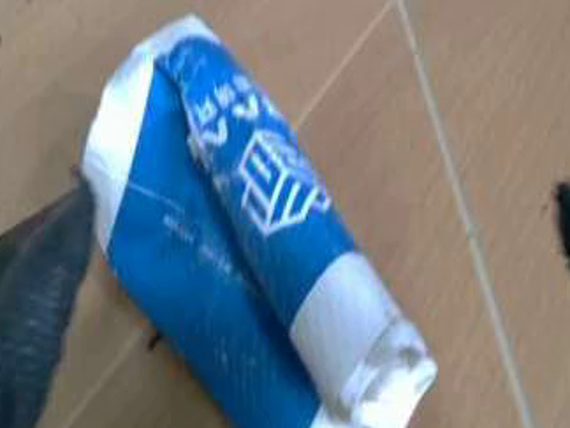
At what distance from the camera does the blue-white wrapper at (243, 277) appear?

0.172 m

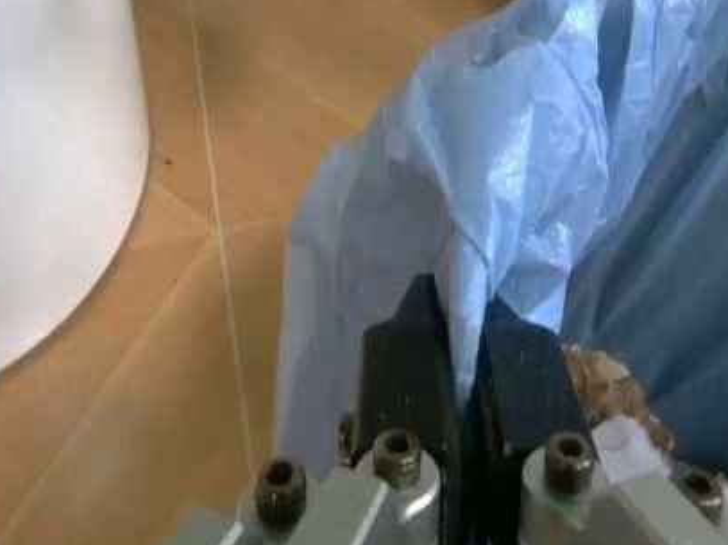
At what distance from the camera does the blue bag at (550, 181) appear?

0.118 m

